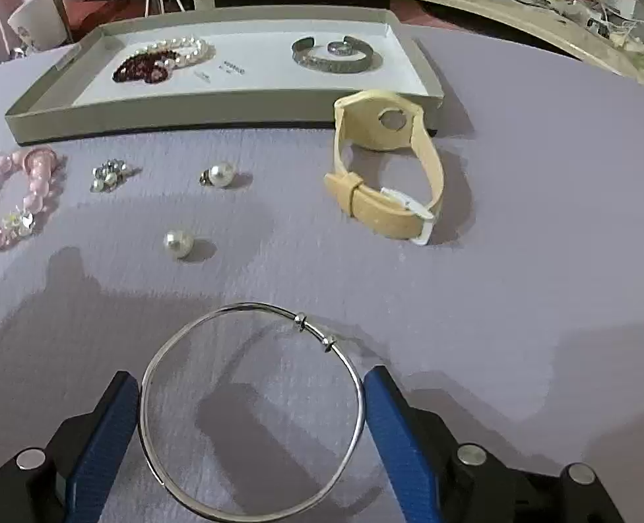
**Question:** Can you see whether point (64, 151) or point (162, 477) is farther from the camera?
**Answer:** Looking at point (64, 151) and point (162, 477), the one further back is point (64, 151).

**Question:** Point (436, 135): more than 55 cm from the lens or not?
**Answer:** no

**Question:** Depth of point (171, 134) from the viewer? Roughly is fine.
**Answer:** As far as I can tell, point (171, 134) is 23 cm from the camera.

